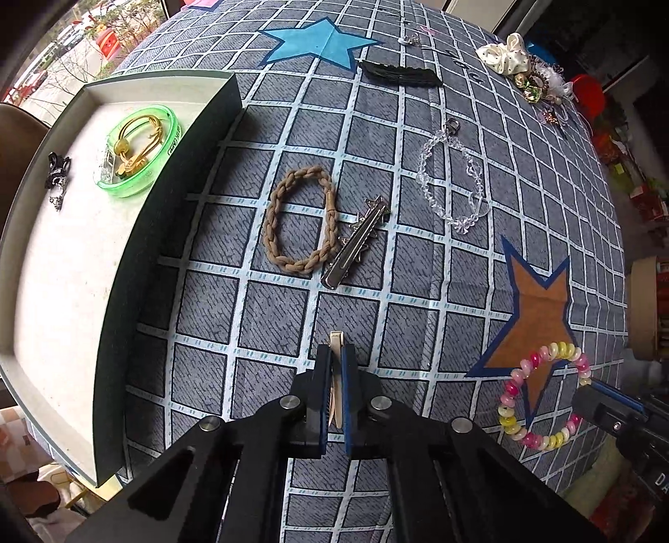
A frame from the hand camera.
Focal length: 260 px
Next: depth of the black comb clip at (x=399, y=75) minus depth of the small beige hair clip at (x=336, y=340). -> 1.7 inches
For this image, determine the depth of pixel (x=366, y=133). -> 6.3 inches
What distance separates the silver clip at (x=355, y=242) from the camera? -> 5.5 inches
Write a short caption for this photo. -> A robot gripper reaches over a patterned tablecloth scattered with bracelets and hair clips.
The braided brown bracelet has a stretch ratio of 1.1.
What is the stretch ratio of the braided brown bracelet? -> The braided brown bracelet has a stretch ratio of 1.1.
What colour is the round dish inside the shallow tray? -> Bright green
From this vantage point, how far off is pixel (x=399, y=447)? -> 2.3 inches
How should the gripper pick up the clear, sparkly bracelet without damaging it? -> Pinch one side gently and lift slowly
